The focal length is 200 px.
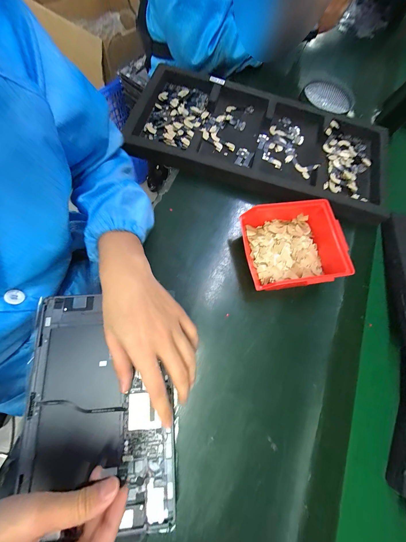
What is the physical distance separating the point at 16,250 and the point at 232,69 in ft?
1.849

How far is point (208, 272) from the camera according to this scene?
0.323 meters

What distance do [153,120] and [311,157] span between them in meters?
0.313

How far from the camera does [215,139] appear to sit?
39.4 cm

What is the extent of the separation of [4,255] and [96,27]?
5.355ft

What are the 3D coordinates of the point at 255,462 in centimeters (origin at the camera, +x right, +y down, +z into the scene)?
(6.7, 24.4, 26.1)

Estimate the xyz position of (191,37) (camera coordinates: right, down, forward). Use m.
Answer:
(-0.022, -0.462, 0.405)

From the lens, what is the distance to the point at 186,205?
0.365 metres

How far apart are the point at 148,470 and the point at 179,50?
0.720 m

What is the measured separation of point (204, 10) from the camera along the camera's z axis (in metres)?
0.373

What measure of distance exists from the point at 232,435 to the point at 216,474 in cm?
4.5

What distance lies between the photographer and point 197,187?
1.226 ft

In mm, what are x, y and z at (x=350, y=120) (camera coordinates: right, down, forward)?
(298, -303, 411)

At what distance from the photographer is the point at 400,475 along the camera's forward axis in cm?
26.2

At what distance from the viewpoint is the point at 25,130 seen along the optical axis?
0.174 metres

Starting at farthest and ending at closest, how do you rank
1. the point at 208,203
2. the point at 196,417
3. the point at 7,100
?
the point at 208,203
the point at 196,417
the point at 7,100

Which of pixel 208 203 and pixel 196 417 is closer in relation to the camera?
pixel 196 417

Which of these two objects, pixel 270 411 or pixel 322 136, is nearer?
pixel 270 411

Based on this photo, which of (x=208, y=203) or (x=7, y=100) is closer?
(x=7, y=100)

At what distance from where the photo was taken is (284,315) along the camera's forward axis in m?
0.317

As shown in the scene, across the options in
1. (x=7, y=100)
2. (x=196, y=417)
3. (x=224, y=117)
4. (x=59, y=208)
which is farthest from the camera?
(x=224, y=117)

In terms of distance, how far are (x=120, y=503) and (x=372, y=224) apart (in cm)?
48.3

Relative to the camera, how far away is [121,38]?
98.0 cm
